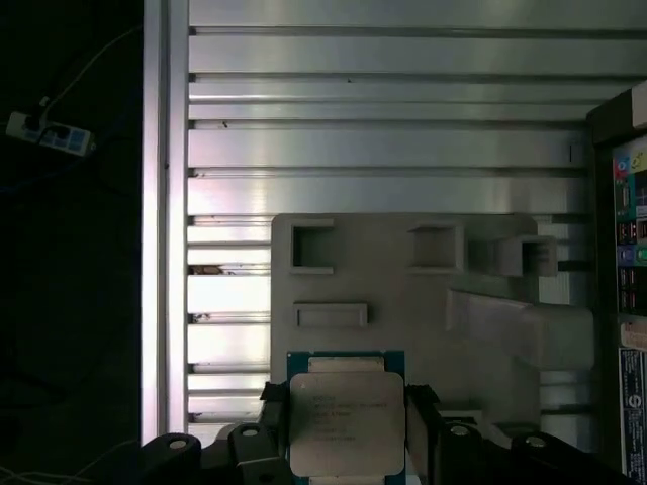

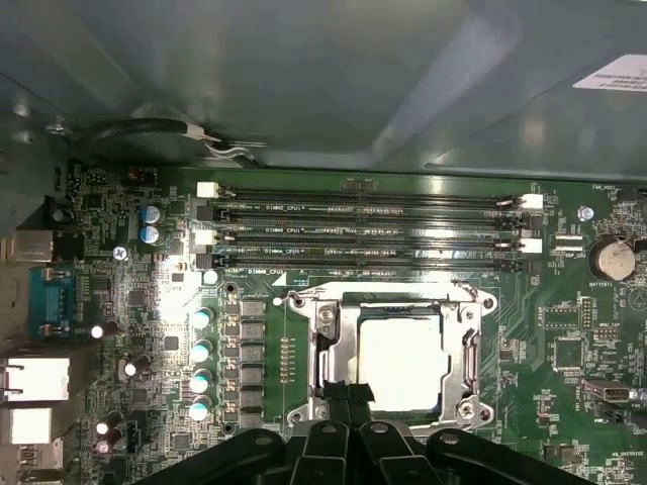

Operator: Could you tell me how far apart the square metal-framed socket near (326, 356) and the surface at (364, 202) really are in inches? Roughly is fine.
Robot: 3 inches.
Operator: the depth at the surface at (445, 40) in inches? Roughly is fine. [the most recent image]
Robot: 3 inches.
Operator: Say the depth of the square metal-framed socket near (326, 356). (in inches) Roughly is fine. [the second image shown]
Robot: 7 inches.
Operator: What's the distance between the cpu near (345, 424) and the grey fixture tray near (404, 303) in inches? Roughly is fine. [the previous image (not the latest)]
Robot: 7 inches.
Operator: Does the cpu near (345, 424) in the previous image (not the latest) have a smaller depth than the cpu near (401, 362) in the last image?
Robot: Yes.
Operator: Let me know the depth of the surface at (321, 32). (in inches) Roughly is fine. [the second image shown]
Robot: 3 inches.
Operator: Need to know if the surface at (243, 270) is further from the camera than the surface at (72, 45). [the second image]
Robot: Yes.
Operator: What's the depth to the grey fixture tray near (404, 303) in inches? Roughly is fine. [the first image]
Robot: 13 inches.
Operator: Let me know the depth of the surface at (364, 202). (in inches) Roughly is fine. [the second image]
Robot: 8 inches.
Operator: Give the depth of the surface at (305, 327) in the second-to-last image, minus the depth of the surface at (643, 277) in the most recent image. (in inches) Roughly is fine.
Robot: 4 inches.
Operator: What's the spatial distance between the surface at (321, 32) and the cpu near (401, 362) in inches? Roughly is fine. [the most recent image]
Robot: 6 inches.
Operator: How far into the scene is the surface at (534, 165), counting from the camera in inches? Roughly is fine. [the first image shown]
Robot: 13 inches.
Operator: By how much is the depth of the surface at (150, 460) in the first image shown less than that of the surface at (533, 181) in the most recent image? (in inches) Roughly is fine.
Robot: 4 inches.
